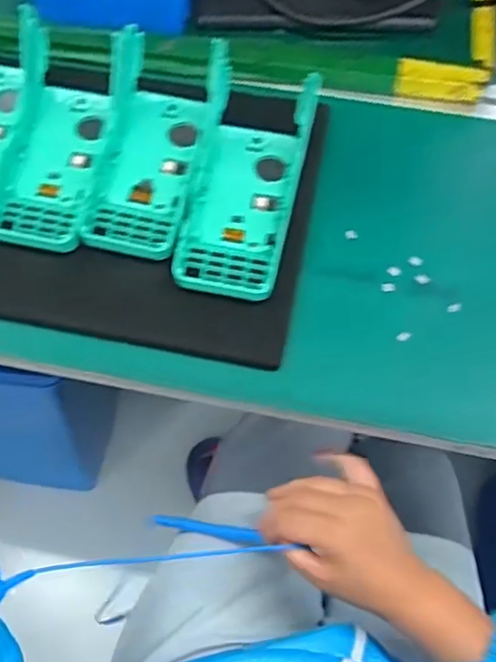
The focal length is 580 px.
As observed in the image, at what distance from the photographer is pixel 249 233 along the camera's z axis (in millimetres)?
486

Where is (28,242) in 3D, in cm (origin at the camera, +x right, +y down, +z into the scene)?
(-17.5, -6.5, 46.3)

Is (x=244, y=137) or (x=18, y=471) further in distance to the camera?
(x=18, y=471)

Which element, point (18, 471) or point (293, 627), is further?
point (18, 471)

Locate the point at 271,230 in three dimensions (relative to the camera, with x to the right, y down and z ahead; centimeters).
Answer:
(1.2, -7.0, 48.6)

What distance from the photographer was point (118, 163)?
0.501 metres

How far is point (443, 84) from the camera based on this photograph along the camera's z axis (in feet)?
1.909

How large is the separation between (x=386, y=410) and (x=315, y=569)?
1.331 feet

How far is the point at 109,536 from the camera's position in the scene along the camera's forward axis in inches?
42.17

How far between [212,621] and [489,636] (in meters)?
0.211

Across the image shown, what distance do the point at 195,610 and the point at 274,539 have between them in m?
0.107

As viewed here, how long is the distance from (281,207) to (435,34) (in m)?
0.231

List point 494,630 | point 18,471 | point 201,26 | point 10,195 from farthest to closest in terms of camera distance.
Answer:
point 18,471
point 201,26
point 10,195
point 494,630

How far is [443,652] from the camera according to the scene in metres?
0.389

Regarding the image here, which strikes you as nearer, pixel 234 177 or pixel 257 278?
pixel 257 278

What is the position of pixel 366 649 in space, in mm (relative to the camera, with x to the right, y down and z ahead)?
(94, 251, 430)

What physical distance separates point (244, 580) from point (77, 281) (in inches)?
11.81

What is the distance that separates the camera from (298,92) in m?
0.524

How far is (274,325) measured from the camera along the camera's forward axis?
46.0 centimetres

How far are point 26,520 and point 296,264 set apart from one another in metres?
0.849

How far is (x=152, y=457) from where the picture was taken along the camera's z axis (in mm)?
1089

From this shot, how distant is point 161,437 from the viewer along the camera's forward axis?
1.090 m

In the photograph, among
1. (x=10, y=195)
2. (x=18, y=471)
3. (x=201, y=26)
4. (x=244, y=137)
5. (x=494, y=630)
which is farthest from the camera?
(x=18, y=471)
